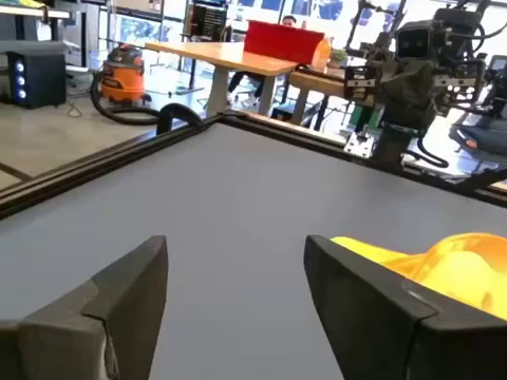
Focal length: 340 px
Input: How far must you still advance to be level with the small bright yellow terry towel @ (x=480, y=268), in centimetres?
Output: I'd say 21.0 cm.
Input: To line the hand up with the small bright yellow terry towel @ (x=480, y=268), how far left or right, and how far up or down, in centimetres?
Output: 27.7 cm to the right and 14.0 cm down in the gripper frame.
